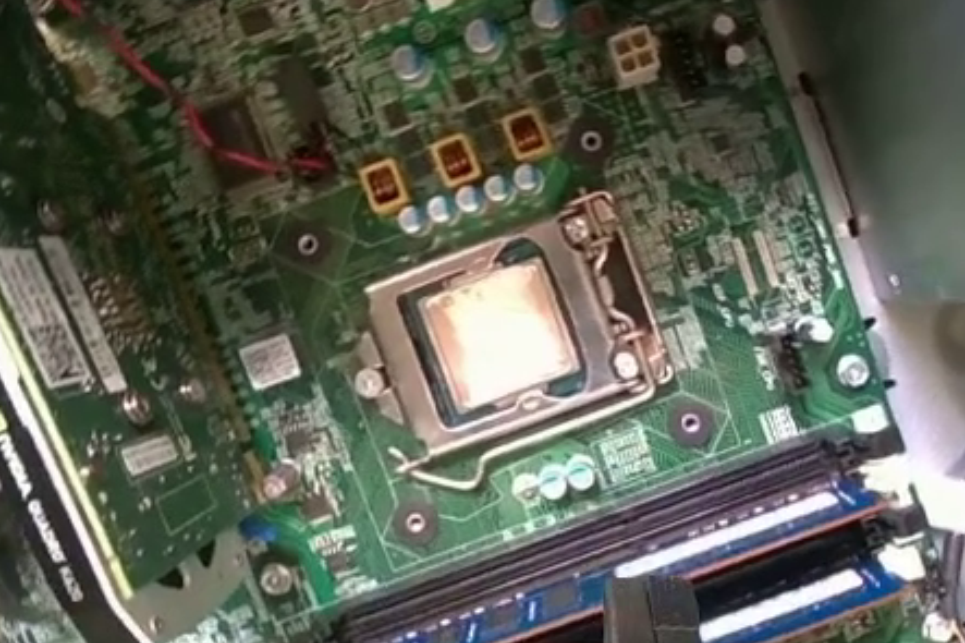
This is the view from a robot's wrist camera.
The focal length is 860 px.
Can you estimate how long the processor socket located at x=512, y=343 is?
approx. 7 centimetres
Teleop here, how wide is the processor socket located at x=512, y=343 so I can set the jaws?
approx. 5 centimetres
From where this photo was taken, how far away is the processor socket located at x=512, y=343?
approx. 21 centimetres
